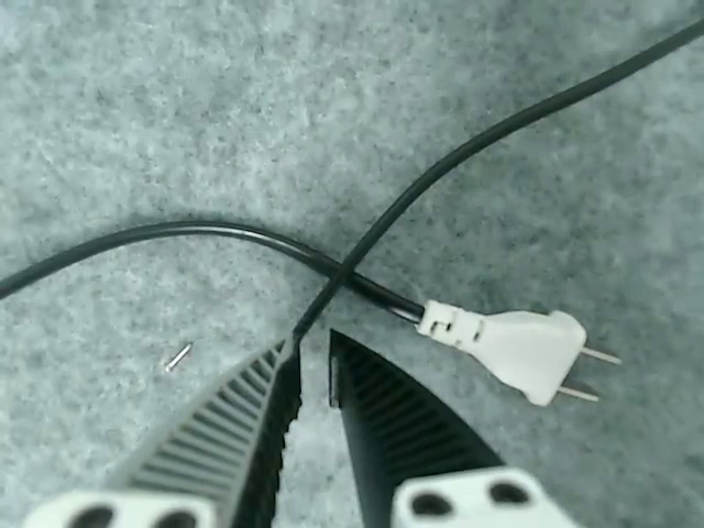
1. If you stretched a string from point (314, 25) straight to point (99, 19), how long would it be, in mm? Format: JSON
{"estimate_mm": 44}
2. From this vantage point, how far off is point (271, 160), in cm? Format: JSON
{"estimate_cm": 11.0}
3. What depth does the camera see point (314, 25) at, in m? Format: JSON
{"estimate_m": 0.104}
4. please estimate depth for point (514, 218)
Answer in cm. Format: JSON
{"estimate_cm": 11.4}
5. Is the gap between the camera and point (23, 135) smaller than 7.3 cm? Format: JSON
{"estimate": false}
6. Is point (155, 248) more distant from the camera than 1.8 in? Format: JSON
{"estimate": true}
